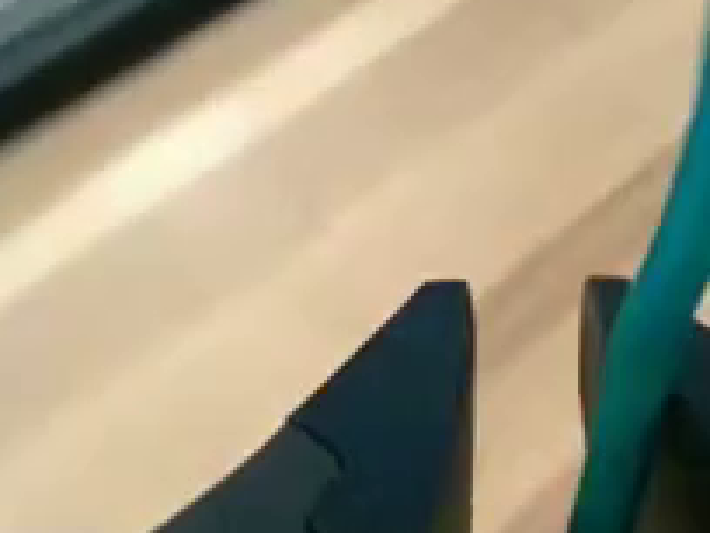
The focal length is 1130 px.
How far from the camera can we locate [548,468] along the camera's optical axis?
234 mm

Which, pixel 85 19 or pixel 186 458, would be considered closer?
pixel 186 458

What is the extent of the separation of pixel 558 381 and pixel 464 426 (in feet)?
0.562

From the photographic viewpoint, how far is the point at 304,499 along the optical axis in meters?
0.065

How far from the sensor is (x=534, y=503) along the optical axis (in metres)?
0.230

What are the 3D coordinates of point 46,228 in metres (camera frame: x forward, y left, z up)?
(0.305, 0.082, 0.011)

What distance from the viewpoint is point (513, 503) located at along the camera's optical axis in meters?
0.231

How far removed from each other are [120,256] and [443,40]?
11.3 centimetres

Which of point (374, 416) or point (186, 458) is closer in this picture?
point (374, 416)

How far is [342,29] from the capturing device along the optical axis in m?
0.341

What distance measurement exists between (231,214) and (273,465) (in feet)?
0.755

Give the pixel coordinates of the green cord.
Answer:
(659,357)

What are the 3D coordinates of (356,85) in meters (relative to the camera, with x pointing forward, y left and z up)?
(0.322, -0.001, 0.053)

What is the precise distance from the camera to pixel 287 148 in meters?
0.310

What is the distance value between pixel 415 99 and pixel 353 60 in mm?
27

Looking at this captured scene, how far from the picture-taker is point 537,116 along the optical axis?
0.987 ft

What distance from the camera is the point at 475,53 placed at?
323mm
